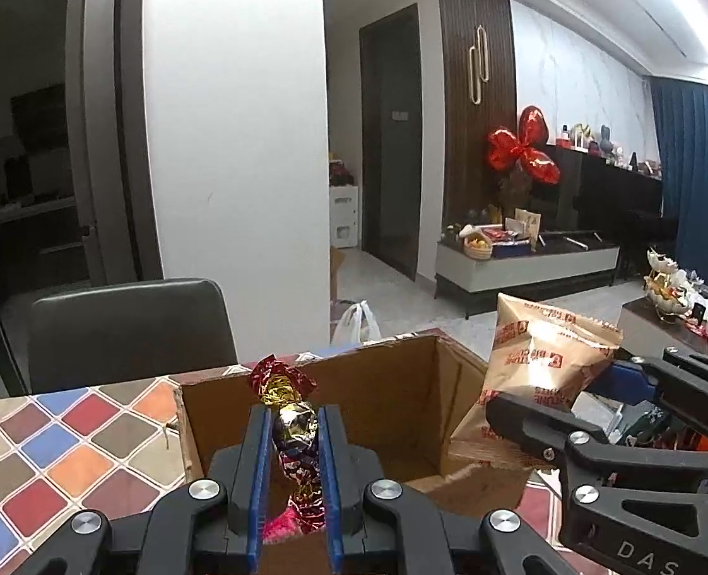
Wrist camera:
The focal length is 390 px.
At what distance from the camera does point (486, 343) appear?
About 2.08 metres
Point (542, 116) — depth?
About 2.40 metres
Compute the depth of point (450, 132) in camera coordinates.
About 2.28 metres
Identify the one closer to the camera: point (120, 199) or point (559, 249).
Point (120, 199)
